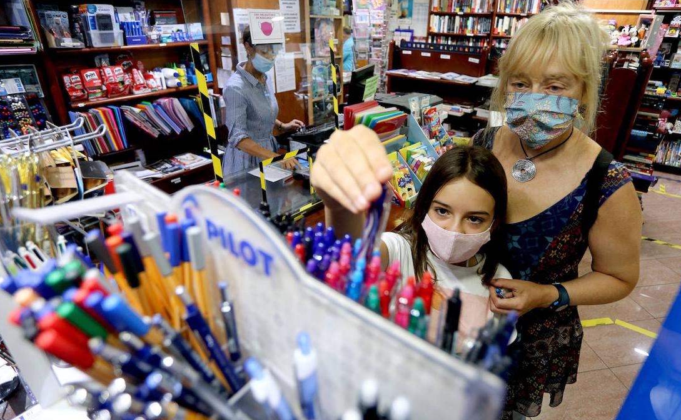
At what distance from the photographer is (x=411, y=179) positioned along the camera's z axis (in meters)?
2.20

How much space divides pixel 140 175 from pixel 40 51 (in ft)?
3.64

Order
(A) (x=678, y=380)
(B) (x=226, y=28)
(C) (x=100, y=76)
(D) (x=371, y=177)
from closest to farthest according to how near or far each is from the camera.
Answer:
(D) (x=371, y=177) → (A) (x=678, y=380) → (B) (x=226, y=28) → (C) (x=100, y=76)

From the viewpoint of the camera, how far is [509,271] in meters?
1.19

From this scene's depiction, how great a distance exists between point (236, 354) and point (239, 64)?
250 cm

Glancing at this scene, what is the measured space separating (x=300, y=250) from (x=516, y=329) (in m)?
0.89

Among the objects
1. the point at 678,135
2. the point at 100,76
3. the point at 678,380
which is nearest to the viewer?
the point at 678,380

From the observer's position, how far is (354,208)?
506 millimetres

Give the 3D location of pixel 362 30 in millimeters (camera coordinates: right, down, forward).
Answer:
(370, -2947, 6271)

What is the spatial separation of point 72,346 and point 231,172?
8.48 ft

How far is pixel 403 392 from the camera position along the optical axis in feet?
1.23

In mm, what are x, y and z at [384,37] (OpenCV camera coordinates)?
(841, -3218, 7102)

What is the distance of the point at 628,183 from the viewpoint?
41.0 inches

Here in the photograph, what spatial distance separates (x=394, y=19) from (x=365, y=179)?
1052 cm

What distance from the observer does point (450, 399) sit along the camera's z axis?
13.2 inches

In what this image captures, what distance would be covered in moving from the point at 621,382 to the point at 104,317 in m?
2.78

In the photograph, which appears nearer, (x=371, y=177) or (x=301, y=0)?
(x=371, y=177)

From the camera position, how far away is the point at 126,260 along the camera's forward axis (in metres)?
0.45

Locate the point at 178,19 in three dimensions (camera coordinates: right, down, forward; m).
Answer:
(-1.61, -1.91, 3.91)

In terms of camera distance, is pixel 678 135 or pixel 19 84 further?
pixel 678 135

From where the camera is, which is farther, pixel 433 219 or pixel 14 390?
pixel 14 390

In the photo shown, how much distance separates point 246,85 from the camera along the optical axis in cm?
260

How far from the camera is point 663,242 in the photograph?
360 centimetres
